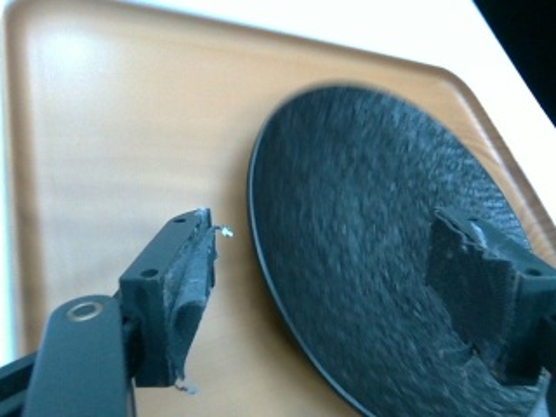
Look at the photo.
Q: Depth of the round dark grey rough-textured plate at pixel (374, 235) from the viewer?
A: ~0.209 meters.
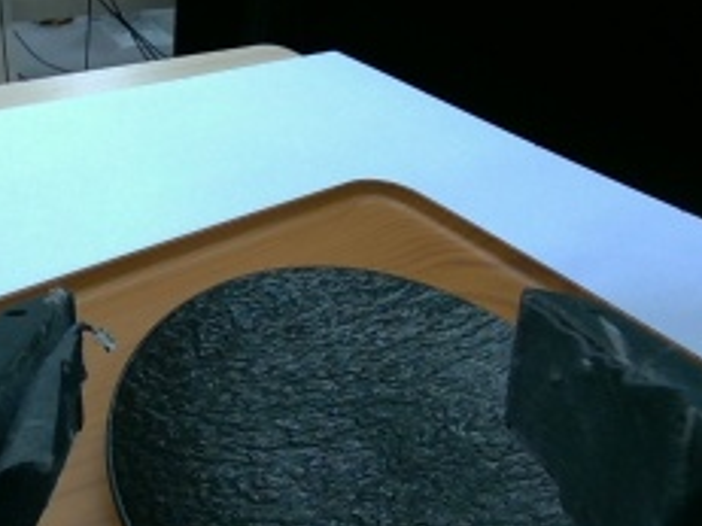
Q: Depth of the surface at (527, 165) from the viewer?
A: ~0.582 meters.
